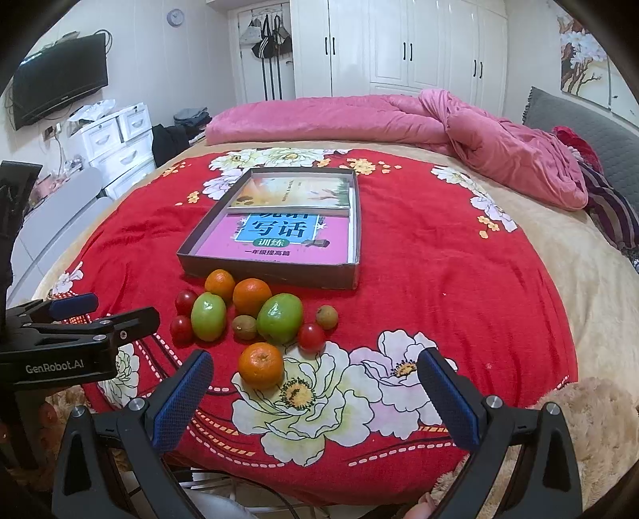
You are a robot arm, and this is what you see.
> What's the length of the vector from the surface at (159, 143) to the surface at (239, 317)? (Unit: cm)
Roughly 172.9 centimeters in a straight line.
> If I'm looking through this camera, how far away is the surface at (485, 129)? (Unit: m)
Its depth is about 0.462 meters.
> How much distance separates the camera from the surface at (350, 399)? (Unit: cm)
Close to 18.9 centimeters.
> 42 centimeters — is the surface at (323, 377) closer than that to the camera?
yes
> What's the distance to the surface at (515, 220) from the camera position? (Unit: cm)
About 38.0 centimeters from the camera.
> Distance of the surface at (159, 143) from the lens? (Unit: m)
1.240 meters or so.
